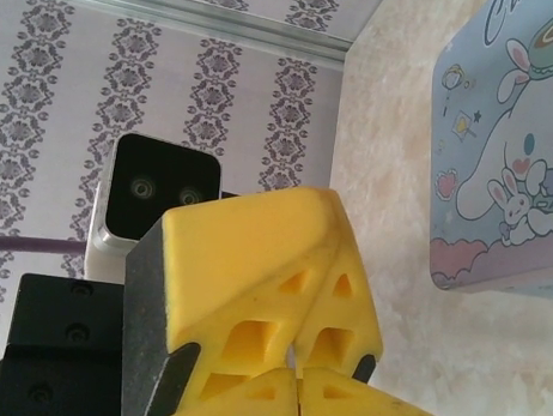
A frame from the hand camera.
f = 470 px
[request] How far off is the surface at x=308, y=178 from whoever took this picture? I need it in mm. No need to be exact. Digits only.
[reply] 788
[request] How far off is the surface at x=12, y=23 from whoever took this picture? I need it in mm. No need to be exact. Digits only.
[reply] 736
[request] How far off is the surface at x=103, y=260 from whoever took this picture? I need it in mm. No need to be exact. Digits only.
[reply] 171
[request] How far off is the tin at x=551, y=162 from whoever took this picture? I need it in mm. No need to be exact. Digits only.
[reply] 153
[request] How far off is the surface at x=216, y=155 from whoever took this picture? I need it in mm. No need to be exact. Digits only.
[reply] 768
